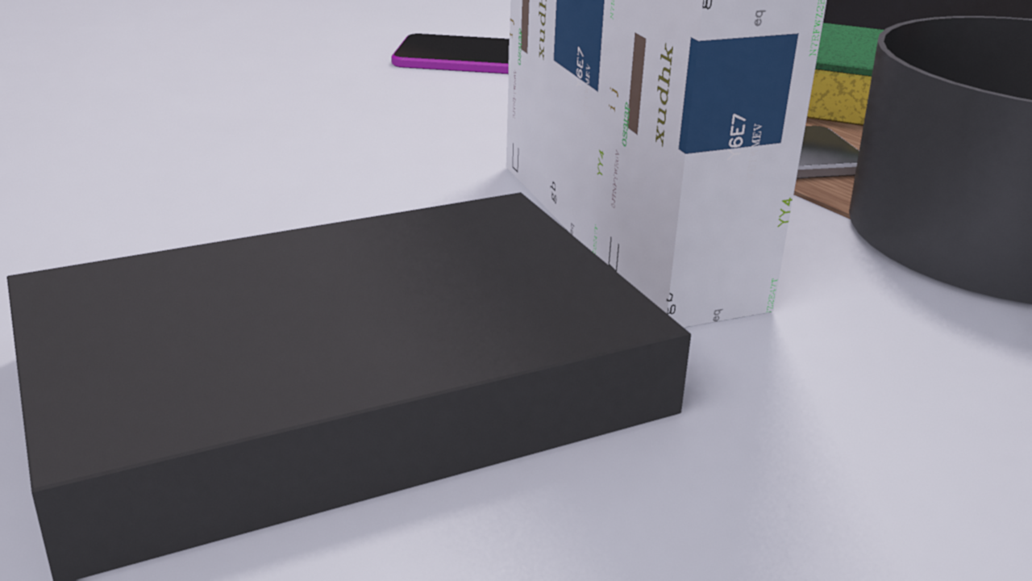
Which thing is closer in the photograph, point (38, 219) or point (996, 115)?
point (996, 115)

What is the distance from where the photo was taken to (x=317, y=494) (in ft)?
1.12

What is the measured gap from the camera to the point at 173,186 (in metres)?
0.58

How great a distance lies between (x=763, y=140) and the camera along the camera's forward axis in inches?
16.92

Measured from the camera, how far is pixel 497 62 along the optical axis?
2.598ft

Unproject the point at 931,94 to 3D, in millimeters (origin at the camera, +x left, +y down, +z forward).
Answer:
(-192, -90, 479)

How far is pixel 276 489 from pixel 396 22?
26.10 inches

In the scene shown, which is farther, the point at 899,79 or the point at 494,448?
the point at 899,79

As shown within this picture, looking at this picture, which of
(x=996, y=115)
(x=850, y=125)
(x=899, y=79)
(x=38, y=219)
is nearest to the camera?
(x=996, y=115)

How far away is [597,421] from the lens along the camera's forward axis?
1.261ft

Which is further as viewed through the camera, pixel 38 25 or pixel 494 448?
pixel 38 25

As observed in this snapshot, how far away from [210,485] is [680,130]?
0.23 metres

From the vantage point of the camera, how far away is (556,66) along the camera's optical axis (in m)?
0.53

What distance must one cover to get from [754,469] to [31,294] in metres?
0.28

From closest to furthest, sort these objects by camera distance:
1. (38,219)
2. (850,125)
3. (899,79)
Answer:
(899,79) < (38,219) < (850,125)

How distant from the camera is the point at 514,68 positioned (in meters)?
0.59

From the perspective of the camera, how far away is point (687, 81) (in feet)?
1.34

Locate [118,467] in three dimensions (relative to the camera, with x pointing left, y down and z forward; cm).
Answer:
(11.7, 5.2, 30.6)

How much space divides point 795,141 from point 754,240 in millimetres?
46

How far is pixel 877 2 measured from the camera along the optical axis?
1161 millimetres

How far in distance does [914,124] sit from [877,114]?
3.3 cm

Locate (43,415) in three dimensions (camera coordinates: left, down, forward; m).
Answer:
(0.149, 0.040, 0.327)

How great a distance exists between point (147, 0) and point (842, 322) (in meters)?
0.75
